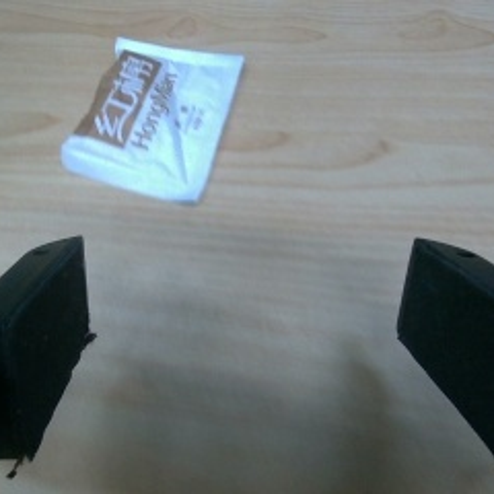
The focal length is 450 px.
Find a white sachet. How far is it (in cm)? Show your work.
Location: (157, 116)
Endpoints: (96, 94), (221, 135)
Size in pixels = √((221 − 96)² + (135 − 94)²) = 132 px
Actual size ≈ 4.7 cm
Distance = focal length × actual size ÷ size in pixels = 450 × 4.7 ÷ 132 = 16.0 cm
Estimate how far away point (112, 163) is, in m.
0.147
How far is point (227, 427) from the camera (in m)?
0.108
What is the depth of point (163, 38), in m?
0.185
